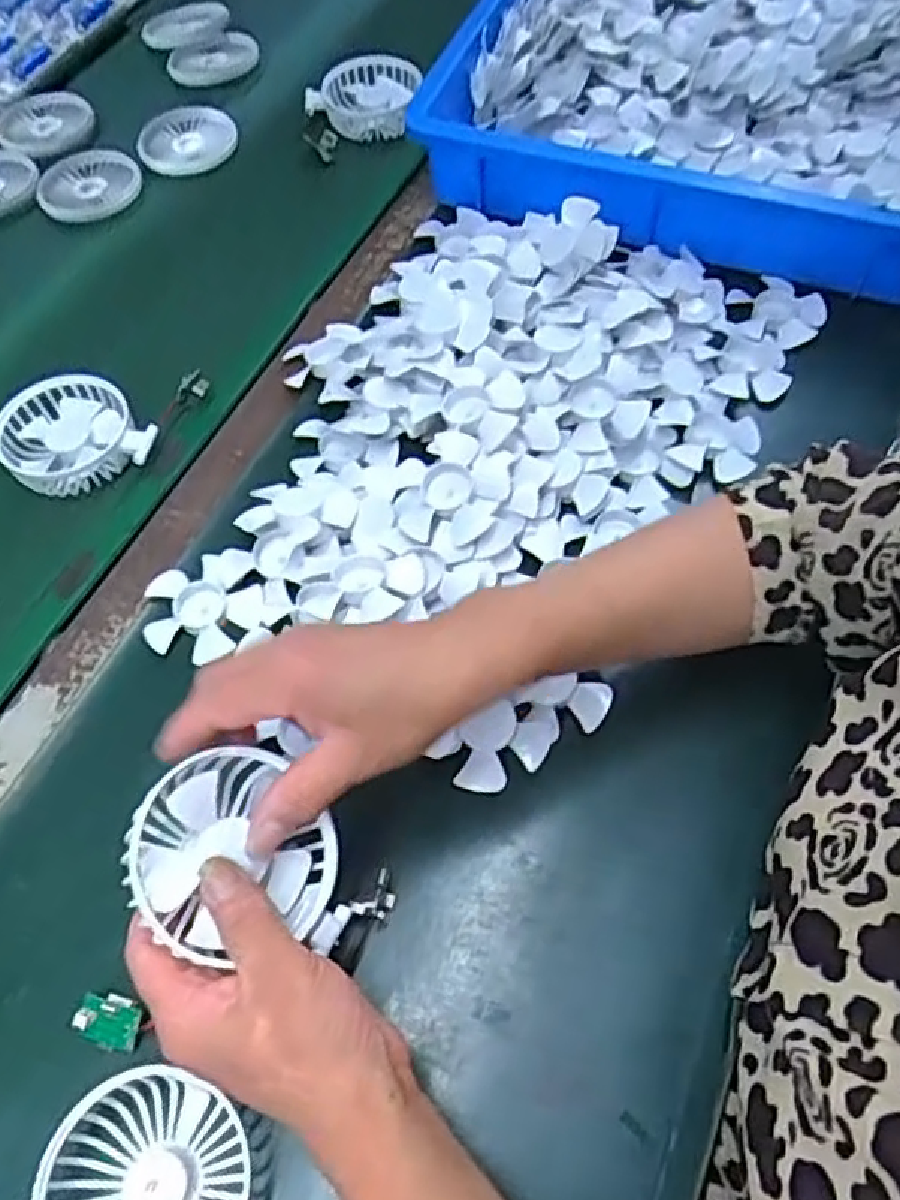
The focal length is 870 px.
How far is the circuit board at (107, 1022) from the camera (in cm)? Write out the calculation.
Edge pixels: (76, 1009), (141, 1033)
True size ≈ 3.3 cm
Size in the image = √((141 - 76)² + (1033 - 1009)²) = 69 px
Distance from the camera = focal length × true size / size in the image = 870 × 3.3 / 69 = 41.6 cm
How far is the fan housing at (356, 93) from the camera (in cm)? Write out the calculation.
Edge pixels: (305, 92), (416, 92)
True size ≈ 10.5 cm
Size in the image = 416 - 305 = 111 px
Distance from the camera = focal length × true size / size in the image = 870 × 10.5 / 111 = 82.3 cm
